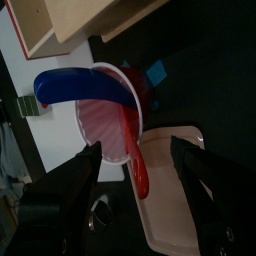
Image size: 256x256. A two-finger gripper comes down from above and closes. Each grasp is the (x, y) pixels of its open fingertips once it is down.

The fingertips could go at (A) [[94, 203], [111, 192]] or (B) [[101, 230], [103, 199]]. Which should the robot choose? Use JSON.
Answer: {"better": "B", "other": "slips"}

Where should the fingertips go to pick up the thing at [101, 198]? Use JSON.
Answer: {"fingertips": [[93, 199], [110, 229]]}

